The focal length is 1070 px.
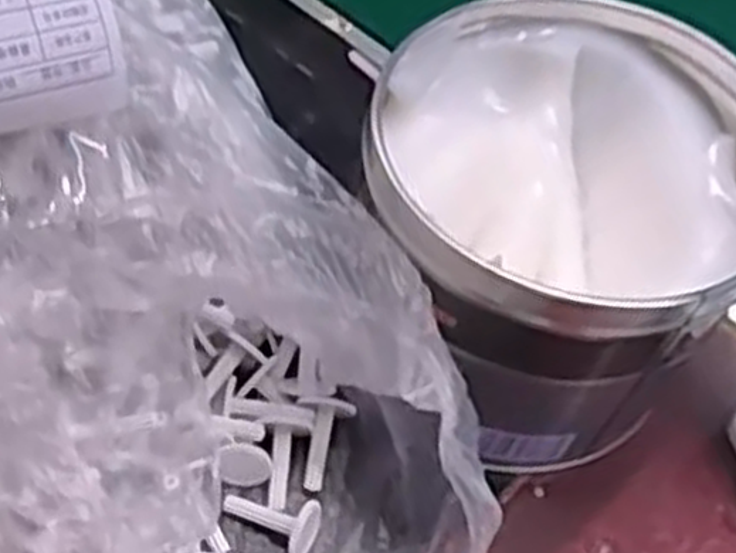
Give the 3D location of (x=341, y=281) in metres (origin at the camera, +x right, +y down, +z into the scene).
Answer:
(-0.008, 0.002, 0.307)

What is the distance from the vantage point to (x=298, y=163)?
0.329m

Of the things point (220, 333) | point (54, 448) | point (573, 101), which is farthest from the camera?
point (573, 101)

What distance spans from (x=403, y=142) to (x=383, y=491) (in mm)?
116

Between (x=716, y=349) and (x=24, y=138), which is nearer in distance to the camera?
(x=24, y=138)

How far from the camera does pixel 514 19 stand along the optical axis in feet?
1.271

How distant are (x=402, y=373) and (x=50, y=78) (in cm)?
13.3

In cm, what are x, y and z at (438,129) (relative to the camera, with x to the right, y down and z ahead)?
(2.2, -4.8, 37.3)

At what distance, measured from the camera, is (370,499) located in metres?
0.365

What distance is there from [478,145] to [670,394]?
0.121m

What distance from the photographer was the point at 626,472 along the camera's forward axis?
15.46 inches

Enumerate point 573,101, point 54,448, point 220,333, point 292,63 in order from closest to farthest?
1. point 54,448
2. point 220,333
3. point 573,101
4. point 292,63

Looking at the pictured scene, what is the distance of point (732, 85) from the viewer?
1.236 ft

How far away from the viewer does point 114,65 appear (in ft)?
1.042

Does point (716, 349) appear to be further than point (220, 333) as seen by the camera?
Yes

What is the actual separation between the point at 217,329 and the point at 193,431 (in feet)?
0.119

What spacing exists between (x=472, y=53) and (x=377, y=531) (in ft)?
0.546

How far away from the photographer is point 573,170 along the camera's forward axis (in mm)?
406

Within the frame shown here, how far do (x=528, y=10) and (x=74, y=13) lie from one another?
15.7cm

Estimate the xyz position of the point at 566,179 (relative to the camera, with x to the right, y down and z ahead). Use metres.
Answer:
(0.068, -0.033, 0.400)

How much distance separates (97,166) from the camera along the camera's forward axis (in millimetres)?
320

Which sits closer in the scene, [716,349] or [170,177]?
[170,177]

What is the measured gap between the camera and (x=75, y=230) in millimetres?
318
